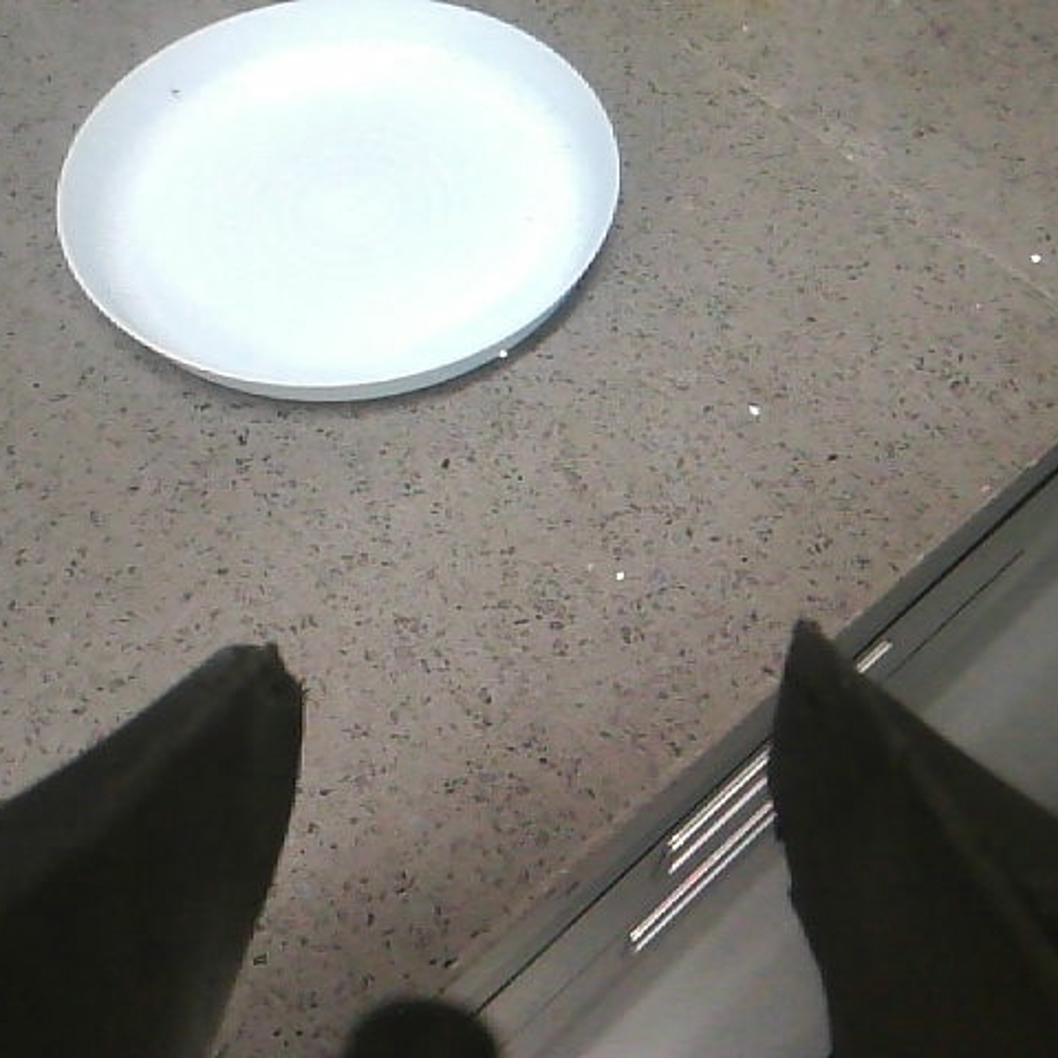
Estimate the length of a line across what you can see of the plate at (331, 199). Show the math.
True span ~ 18.3 cm
Edges: (58, 200), (616, 200)
Span in the image = 616 - 58 = 558 px
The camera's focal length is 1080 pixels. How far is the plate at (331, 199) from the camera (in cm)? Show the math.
Distance from the camera = focal length * true span / span in the image = 1080 * 18.3 / 558 = 35.4 cm
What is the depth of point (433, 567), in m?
0.304
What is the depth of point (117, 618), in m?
0.296
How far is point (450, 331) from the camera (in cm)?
34.4
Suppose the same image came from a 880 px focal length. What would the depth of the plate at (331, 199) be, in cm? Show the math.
Distance from the camera = focal length * true span / span in the image = 880 * 18.3 / 558 = 28.9 cm
